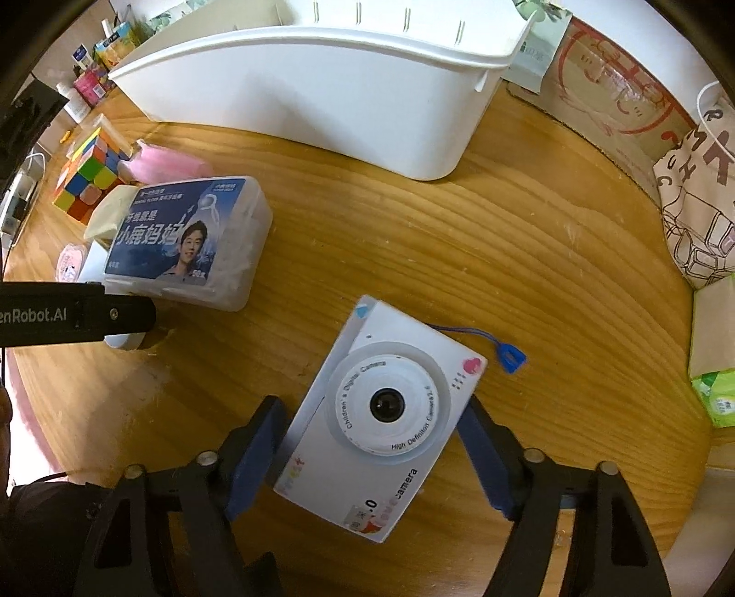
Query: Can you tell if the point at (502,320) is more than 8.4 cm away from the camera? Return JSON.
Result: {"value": true}
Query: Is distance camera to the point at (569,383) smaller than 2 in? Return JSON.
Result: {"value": false}
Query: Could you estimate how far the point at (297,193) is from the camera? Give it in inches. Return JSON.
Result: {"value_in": 5.5}
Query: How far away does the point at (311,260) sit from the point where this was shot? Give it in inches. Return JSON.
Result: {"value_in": 5.2}
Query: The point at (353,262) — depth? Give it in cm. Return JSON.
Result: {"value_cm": 13.2}
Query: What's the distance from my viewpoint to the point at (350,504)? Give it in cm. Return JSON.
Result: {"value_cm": 9.0}
